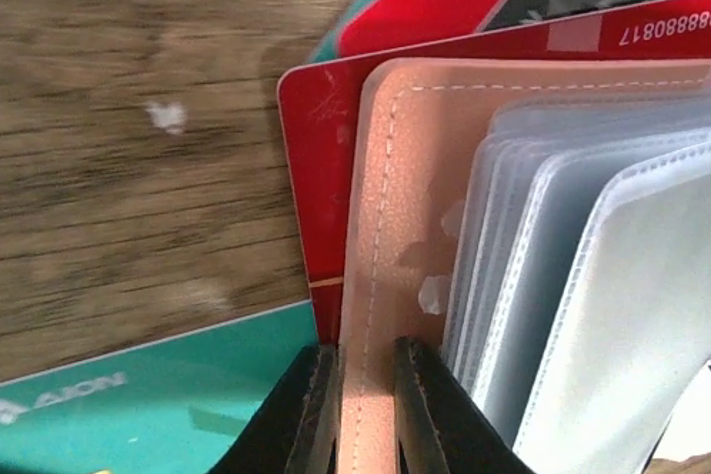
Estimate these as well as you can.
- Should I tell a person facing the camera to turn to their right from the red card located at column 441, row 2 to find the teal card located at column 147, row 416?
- yes
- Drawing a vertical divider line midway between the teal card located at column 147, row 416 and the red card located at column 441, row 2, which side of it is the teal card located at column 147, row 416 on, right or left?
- left
